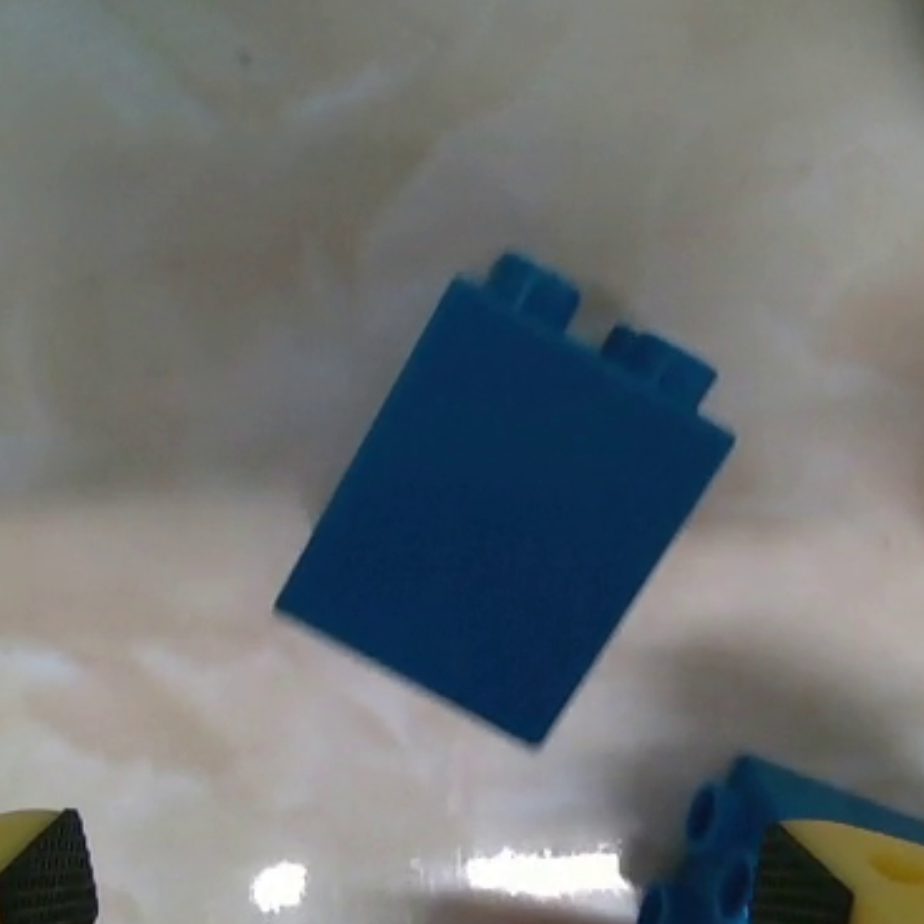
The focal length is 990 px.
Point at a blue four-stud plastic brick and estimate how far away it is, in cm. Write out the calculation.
Position in the image: (535, 464)
Endpoints: (376, 419), (651, 572)
Apparent size = sqrt((651 - 376)**2 + (572 - 419)**2) = 315 px
True size ~ 3.1 cm
Depth = focal length * true size / apparent size = 990 * 3.1 / 315 = 9.7 cm
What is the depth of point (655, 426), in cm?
9.4
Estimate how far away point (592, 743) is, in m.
0.137
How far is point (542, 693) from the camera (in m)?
0.101
